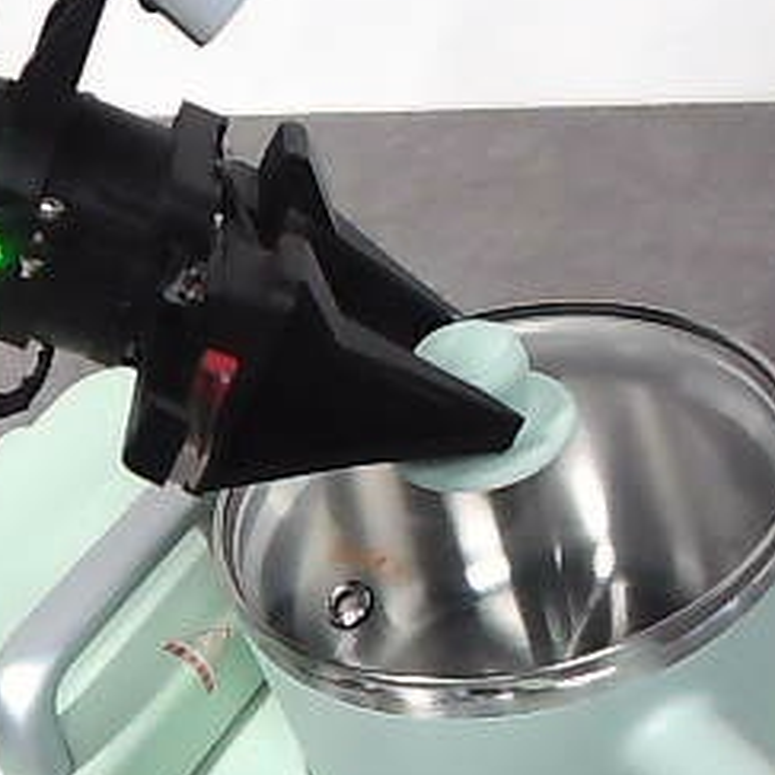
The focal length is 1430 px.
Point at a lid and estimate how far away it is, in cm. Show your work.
Position in the image: (406, 597)
Edge pixels: (302, 675), (770, 365)
Apparent span = √((770 - 302)² + (675 - 365)²) = 561 px
Actual span ≈ 14.8 cm
Depth = focal length × actual span / apparent span = 1430 × 14.8 / 561 = 37.7 cm
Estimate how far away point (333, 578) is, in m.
0.396
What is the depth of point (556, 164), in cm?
79.5
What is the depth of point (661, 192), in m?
0.737
